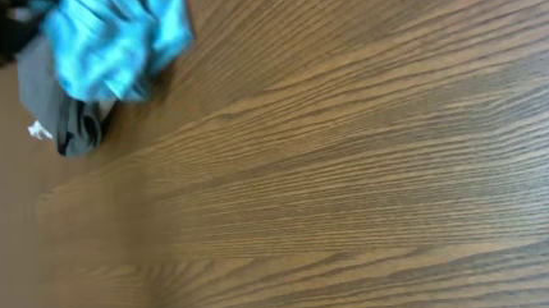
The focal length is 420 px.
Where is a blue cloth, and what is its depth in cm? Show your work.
Pixel: (118, 30)
Endpoints: (44, 30), (191, 30)
Size in the image = 191 - 44 = 147 px
True size ≈ 16.6 cm
Depth = focal length * true size / size in the image = 420 * 16.6 / 147 = 47.4 cm
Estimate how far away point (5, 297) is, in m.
0.86
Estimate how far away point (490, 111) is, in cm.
26.5
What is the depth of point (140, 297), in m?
0.59
